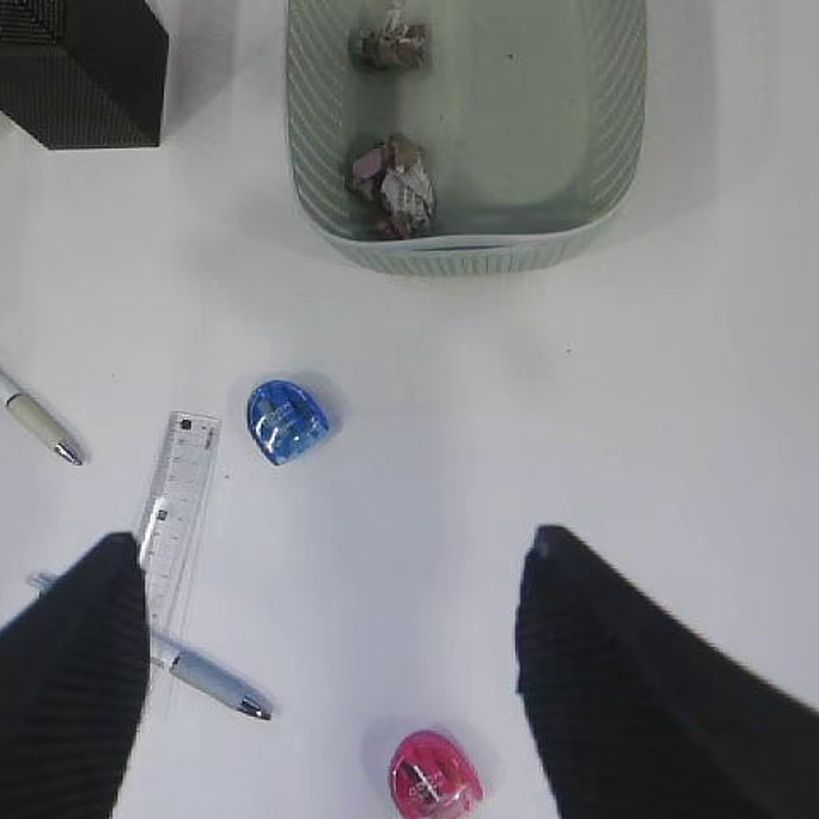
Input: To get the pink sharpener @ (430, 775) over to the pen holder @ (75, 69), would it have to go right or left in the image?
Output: left
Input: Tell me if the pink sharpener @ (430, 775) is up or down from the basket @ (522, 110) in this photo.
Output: down
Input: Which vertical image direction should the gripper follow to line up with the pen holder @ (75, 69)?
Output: up
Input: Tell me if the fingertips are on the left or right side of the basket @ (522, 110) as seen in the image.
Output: left
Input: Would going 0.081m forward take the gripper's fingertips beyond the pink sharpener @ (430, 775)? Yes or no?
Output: no
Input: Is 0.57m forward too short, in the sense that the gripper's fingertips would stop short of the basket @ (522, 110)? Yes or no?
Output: no
